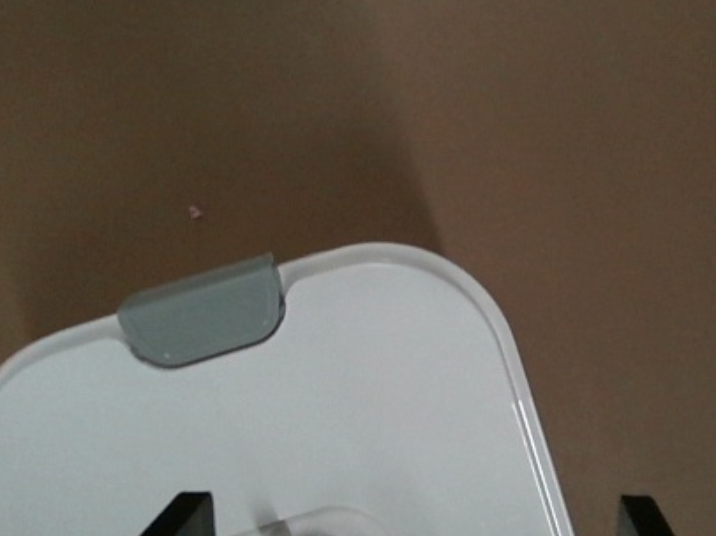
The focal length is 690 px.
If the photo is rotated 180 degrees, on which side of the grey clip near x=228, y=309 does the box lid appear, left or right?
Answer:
left
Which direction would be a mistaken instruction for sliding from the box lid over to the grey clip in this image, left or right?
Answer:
right
